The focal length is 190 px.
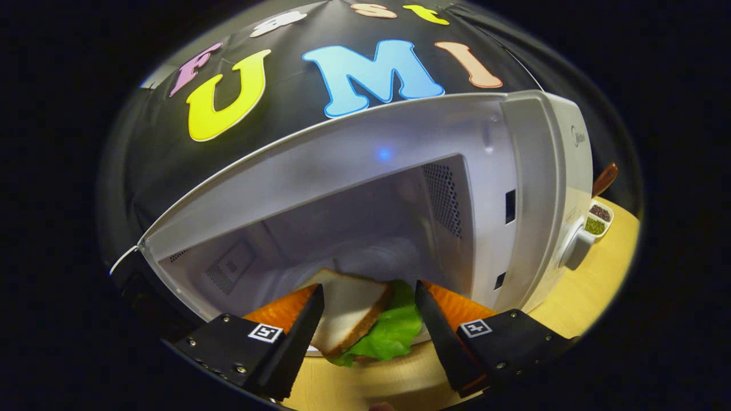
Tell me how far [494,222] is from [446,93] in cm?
50.0

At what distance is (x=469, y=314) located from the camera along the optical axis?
7.9 cm

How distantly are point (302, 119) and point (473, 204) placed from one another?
42.0cm

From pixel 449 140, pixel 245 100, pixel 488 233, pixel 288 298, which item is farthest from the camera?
pixel 245 100

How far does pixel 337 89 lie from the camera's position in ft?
1.16

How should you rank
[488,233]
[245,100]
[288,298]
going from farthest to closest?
[245,100], [288,298], [488,233]

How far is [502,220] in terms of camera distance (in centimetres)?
8.4

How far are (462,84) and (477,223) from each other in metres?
0.56

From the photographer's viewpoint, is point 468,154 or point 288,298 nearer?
point 468,154

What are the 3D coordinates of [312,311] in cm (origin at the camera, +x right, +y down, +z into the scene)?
(-3.9, 8.2, 10.6)

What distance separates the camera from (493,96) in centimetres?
5.5

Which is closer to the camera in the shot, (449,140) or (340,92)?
(449,140)

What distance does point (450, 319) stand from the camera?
0.258ft

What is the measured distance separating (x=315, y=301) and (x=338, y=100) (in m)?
0.45

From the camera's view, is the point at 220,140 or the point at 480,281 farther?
the point at 220,140

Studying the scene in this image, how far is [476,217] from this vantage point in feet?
0.28

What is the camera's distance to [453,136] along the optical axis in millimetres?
66

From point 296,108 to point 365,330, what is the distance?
485mm

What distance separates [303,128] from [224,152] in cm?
22.9

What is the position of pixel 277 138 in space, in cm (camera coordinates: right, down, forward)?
(-21.2, -19.0, 36.4)

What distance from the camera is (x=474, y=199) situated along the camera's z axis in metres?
0.08

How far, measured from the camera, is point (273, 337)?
0.06 metres

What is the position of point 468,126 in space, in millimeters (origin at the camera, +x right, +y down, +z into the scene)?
(44, -41, 63)
